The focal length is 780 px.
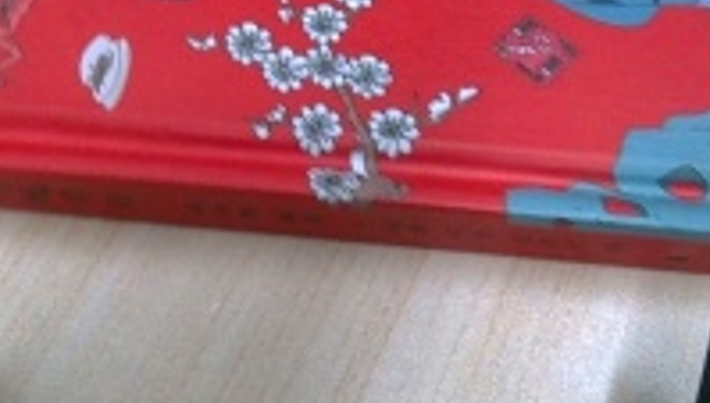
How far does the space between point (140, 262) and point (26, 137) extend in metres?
0.023

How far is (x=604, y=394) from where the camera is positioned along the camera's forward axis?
10.1 centimetres

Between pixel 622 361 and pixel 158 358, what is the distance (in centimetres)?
6.0

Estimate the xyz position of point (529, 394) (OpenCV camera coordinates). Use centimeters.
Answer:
(2.2, 2.4, 10.0)

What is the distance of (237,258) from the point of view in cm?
10.5

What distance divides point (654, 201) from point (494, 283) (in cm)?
2.3

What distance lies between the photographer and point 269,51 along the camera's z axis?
111 millimetres

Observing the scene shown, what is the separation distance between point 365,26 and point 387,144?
0.021 metres

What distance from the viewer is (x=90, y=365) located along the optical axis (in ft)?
0.311

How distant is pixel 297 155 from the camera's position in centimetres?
10.3

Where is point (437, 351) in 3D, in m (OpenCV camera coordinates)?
(0.010, 0.019, 0.102)

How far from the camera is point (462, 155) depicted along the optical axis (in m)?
0.106

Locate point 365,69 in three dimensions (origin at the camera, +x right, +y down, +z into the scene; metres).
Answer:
(0.001, -0.018, 0.111)

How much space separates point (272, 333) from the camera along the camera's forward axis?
10.0 centimetres

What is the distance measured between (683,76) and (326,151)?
0.052m

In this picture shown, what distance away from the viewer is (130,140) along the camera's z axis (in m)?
0.102

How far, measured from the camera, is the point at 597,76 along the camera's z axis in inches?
4.53
